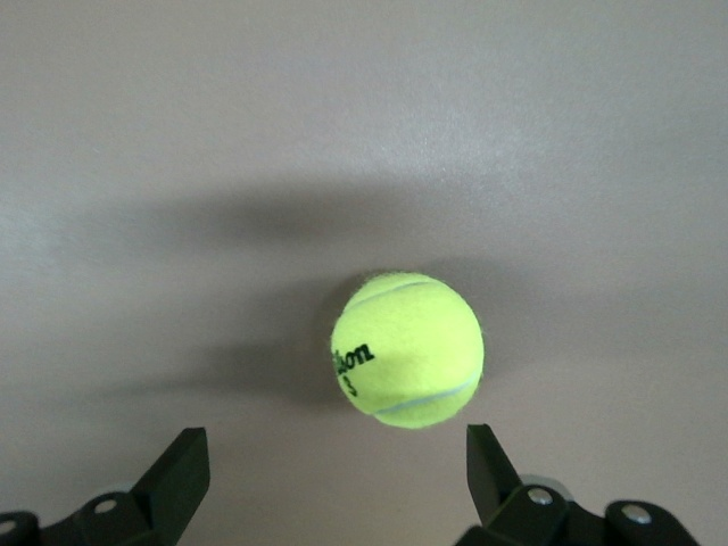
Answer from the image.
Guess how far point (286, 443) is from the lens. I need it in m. That's 0.246 m.
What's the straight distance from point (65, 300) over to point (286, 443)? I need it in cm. Looks like 14.1 cm.
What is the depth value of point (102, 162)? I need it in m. It's 0.219 m away.
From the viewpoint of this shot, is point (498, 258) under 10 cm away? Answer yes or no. no
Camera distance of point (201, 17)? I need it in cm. Maybe 20.6 cm.
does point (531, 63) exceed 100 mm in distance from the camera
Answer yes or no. yes
